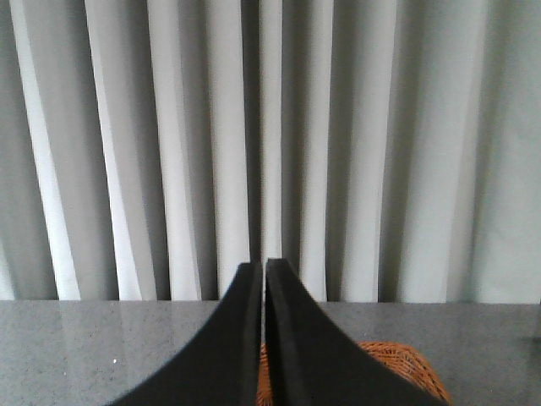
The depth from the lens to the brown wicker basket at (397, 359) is 53.4 cm.
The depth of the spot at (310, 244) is 73.7 cm.
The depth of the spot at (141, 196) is 72.6 cm.
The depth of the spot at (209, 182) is 74.7 cm.
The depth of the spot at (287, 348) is 7.4 cm.
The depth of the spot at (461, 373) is 59.4 cm.
